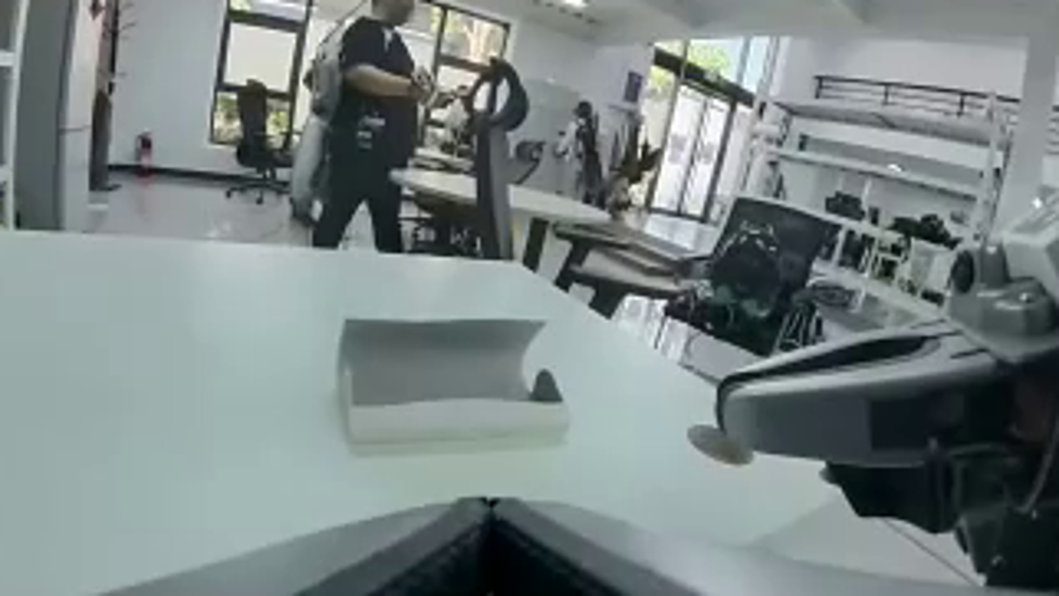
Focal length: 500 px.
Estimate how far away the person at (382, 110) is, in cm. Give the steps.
Actual size ≈ 35.9 cm
Edge pixels: (338, 104), (416, 116)
Apparent size = √((416 - 338)² + (116 - 104)²) = 79 px
Distance from the camera = focal length × actual size / apparent size = 500 × 35.9 / 79 = 227.2 cm
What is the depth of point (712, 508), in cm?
29.7
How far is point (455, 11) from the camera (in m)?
4.852
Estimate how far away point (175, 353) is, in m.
0.357
